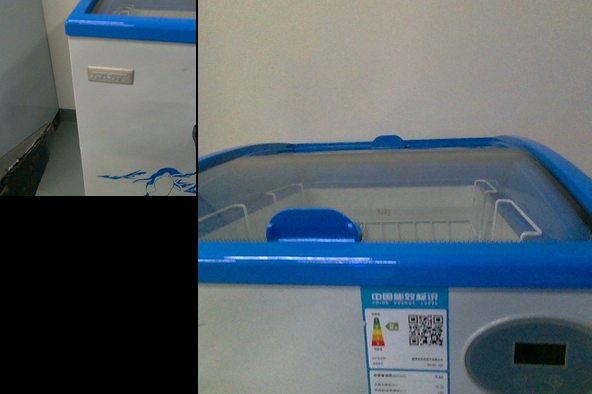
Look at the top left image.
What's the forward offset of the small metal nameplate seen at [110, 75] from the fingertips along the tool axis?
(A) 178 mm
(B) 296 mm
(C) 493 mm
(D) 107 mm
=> A
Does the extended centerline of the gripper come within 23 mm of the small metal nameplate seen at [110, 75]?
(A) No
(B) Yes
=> A
